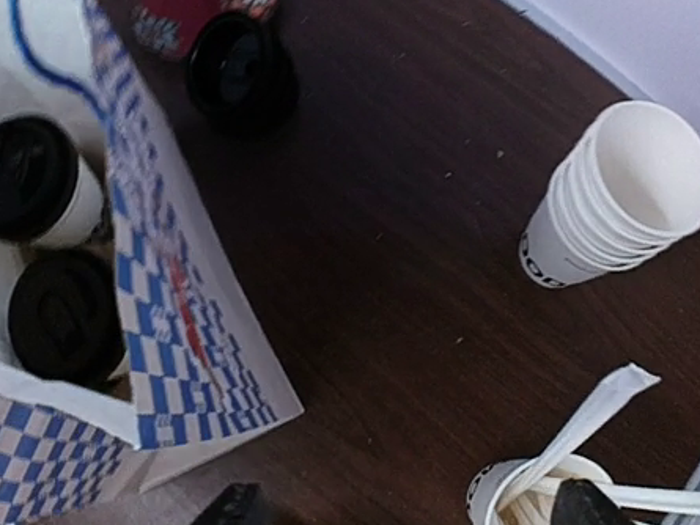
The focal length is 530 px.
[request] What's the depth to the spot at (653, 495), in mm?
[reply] 247 mm
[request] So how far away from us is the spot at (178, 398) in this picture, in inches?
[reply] 6.4 in
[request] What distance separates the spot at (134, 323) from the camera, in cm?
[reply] 14.5 cm
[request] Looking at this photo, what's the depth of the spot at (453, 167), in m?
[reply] 0.458 m
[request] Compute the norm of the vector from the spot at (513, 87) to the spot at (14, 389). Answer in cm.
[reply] 48.0 cm
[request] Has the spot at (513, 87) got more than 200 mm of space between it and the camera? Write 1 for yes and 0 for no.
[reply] 1
